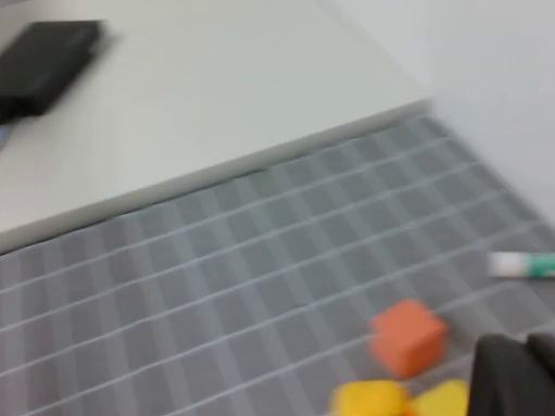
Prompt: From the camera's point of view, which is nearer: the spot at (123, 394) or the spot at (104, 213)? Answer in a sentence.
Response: In the depth comparison of the spot at (123, 394) and the spot at (104, 213), the closer one is the spot at (123, 394).

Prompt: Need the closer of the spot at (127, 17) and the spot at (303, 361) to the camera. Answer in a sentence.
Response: The spot at (127, 17) and the spot at (303, 361) differ in depth, and the closer of them is the spot at (303, 361).

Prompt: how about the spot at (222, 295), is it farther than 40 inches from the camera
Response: no

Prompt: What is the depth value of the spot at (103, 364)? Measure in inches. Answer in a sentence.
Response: The spot at (103, 364) has a depth from the camera of 20.5 inches.

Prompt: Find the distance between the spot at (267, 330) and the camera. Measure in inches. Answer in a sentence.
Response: In camera coordinates, the spot at (267, 330) has a depth of 20.7 inches.

